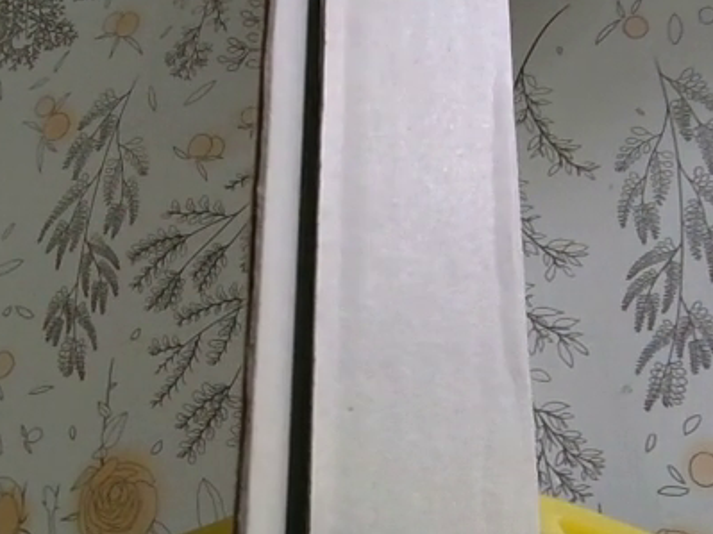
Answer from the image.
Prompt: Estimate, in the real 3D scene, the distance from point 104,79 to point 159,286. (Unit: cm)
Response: That's roughly 9 cm.

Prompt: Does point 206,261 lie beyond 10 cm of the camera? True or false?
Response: true

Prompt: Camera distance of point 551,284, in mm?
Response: That's 204 mm.

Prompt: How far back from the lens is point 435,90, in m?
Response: I'd say 0.08 m.

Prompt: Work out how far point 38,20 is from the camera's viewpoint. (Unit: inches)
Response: I'd estimate 11 in.

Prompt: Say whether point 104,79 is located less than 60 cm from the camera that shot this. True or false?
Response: true

